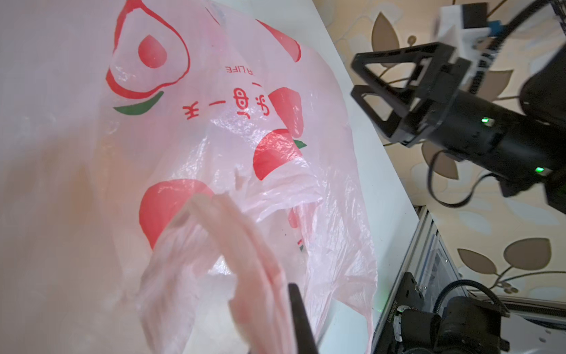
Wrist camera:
Could you check if the spot at pixel (34, 107) is closer to the camera than 50 cm? (Y/N)
Y

Could you check if the spot at pixel (35, 120) is closer to the camera than 30 cm? (Y/N)
Y

Could you check if the spot at pixel (298, 45) is closer to the camera than 50 cm? (Y/N)
Y

